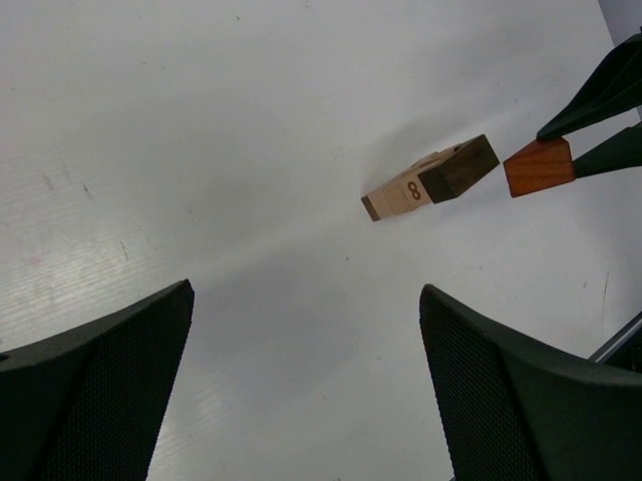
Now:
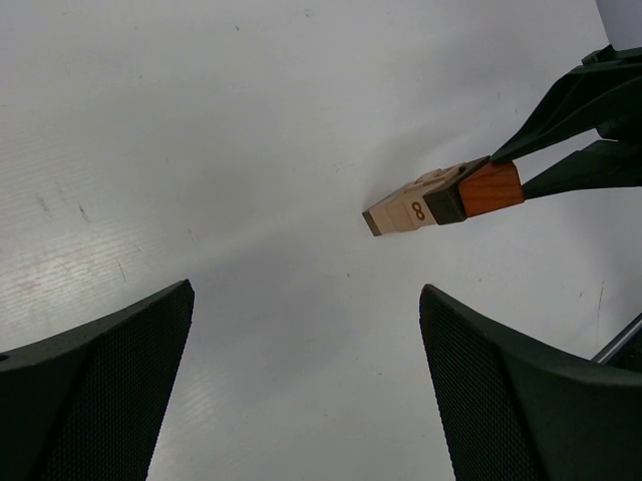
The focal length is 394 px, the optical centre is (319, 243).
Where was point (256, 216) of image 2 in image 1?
[255, 199]
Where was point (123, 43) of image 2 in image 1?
[128, 31]
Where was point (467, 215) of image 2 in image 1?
[461, 191]
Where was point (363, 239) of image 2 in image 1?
[362, 225]
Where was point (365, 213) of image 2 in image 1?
[364, 199]
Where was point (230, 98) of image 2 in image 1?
[230, 85]
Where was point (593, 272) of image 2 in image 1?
[598, 263]
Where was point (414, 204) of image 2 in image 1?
[410, 184]
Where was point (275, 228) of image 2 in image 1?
[274, 212]
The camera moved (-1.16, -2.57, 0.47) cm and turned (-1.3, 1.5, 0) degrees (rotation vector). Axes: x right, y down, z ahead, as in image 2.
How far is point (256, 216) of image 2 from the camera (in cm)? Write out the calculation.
In image 1: (255, 199)
Lens distortion: small
Without the rotation = (255, 199) rotated by (1.3, -1.5, 0) degrees = (244, 190)
Shift in y = 190 − 216 = -26 px
Pixels from centre = 190 − 243 = -53 px
Depth = (focal length × move down − pixels from centre × move ahead) ÷ shift = (394 × (-2.57) − (-53) × 0.47) ÷ (-26) = (-1012.58 − (-24.91)) ÷ (-26) = -987.67 ÷ (-26) = 38.0 cm
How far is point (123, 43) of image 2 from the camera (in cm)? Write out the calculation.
In image 1: (128, 31)
Lens distortion: small
Without the rotation = (128, 31) rotated by (1.3, -1.5, 0) degrees = (113, 16)
Shift in y = 16 − 43 = -27 px
Pixels from centre = 16 − 243 = -227 px
Depth = (focal length × move down − pixels from centre × move ahead) ÷ shift = (394 × (-2.57) − (-227) × 0.47) ÷ (-27) = (-1012.58 − (-106.69)) ÷ (-27) = -905.89 ÷ (-27) = 33.6 cm
